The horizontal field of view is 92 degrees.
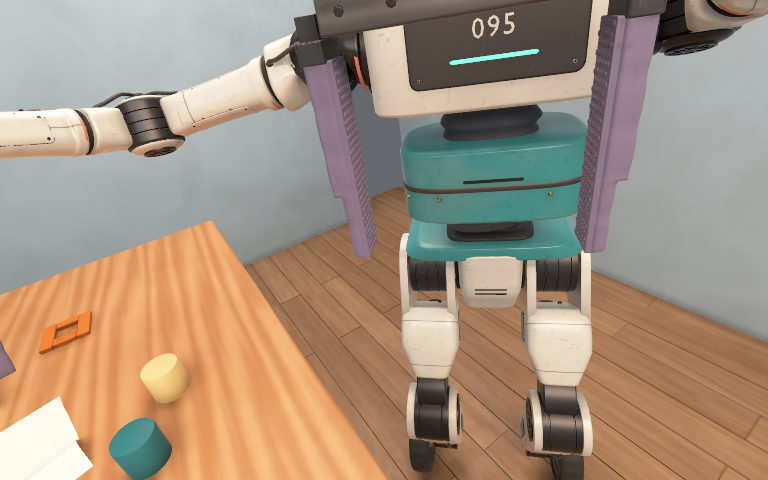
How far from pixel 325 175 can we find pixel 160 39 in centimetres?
110.5

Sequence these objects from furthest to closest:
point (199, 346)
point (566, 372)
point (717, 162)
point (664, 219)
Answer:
point (664, 219) → point (717, 162) → point (566, 372) → point (199, 346)

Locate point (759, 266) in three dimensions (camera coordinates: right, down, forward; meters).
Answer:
(1.290, 0.091, 1.287)

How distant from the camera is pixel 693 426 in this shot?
1.140 meters

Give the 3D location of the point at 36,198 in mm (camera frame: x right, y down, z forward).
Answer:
(-1587, -190, 1710)

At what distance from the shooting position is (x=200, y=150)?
6.613ft

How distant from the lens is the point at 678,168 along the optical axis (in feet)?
4.507

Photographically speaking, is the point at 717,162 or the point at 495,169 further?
the point at 717,162

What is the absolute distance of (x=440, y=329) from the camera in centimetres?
78.8

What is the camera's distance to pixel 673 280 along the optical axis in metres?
1.543

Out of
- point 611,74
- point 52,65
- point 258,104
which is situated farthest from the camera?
point 52,65

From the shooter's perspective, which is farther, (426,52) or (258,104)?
(258,104)

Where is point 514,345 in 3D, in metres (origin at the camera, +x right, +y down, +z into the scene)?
(0.527, 0.426, 1.511)

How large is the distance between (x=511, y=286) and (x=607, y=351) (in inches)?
38.27

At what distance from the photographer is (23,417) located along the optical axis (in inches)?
22.57

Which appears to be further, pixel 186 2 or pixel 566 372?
pixel 186 2

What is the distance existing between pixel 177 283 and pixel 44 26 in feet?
4.963

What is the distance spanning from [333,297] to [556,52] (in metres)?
1.684

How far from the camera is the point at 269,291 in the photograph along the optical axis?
2.096 metres

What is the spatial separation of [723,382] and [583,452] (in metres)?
0.901

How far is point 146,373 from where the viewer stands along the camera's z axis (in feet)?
1.784

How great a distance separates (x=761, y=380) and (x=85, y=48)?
2883 millimetres

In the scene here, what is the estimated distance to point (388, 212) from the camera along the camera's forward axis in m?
2.754
